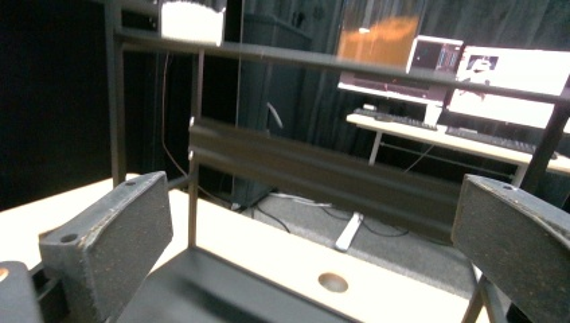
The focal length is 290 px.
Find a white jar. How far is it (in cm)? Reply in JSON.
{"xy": [191, 16], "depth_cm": 25.1}
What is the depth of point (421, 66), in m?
1.750
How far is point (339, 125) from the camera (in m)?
2.187
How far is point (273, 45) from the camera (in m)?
1.564
